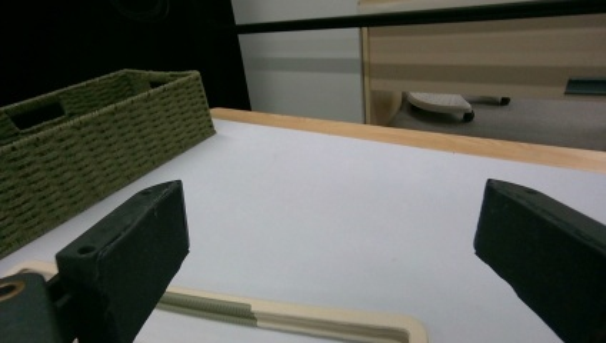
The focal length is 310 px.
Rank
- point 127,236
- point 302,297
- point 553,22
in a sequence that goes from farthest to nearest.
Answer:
point 553,22 > point 302,297 > point 127,236

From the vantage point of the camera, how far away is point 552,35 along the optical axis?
1.094m

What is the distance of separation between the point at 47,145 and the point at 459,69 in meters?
1.415

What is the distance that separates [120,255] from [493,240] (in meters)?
0.094

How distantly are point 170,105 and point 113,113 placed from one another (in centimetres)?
9.4

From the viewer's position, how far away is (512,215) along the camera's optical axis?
80 mm

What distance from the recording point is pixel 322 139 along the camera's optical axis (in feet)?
1.735

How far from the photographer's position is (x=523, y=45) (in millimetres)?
1152

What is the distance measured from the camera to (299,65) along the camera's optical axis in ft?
5.552

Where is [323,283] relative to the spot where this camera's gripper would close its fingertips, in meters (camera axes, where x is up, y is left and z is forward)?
(-0.095, -0.010, 0.169)

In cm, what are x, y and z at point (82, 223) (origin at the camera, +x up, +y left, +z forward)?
(-7.0, 29.5, 41.3)

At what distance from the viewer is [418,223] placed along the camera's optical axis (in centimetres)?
32.8

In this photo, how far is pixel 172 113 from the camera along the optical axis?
524 mm

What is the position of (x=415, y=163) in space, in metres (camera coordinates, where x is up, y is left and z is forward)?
(0.010, -0.154, 0.424)

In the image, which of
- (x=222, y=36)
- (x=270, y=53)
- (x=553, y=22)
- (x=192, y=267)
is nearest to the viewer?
(x=192, y=267)

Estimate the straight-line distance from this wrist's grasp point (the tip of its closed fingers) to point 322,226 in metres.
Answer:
0.240

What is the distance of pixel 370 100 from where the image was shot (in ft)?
5.266

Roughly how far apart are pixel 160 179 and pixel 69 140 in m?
0.128

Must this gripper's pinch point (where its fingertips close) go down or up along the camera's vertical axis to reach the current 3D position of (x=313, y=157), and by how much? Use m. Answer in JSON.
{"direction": "up", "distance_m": 0.027}

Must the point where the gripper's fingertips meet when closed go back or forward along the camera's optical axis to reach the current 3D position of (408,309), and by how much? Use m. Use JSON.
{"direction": "forward", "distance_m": 0.137}

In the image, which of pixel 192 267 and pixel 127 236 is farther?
pixel 192 267

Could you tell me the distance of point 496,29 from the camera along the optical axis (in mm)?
1174

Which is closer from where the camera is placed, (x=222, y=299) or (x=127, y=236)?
(x=127, y=236)

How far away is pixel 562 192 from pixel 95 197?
59.2 centimetres

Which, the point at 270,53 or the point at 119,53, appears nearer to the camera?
the point at 119,53

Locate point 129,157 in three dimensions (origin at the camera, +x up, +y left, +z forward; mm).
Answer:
(21, 267, 477)

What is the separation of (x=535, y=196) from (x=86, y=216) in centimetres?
50.0
